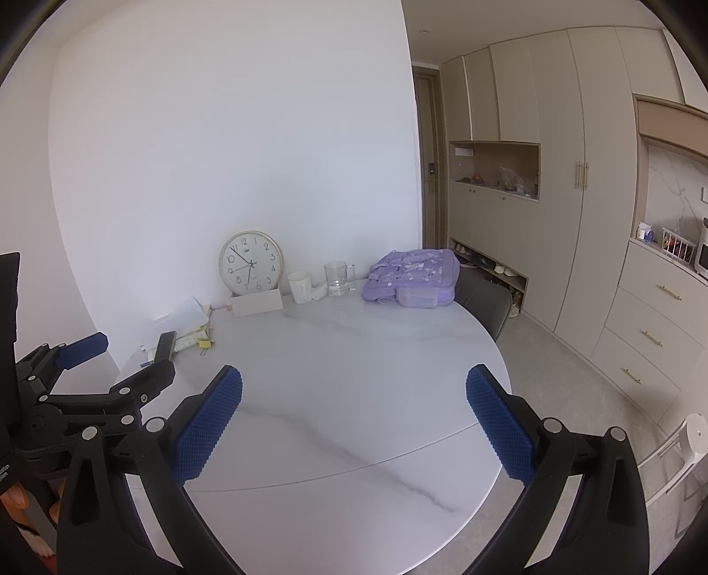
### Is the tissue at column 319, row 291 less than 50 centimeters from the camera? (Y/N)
N

